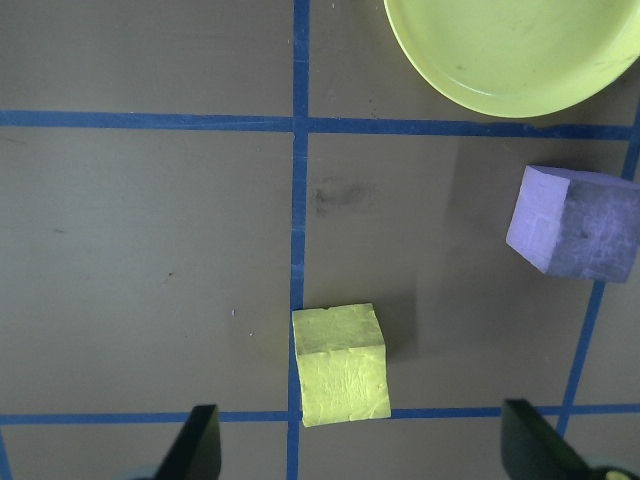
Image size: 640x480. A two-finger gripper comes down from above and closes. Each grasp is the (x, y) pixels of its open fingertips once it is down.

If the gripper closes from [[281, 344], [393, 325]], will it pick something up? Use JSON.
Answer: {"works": true}

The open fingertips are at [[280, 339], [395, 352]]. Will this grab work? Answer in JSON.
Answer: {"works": true}

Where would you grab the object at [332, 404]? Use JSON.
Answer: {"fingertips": [[284, 368], [394, 355]]}

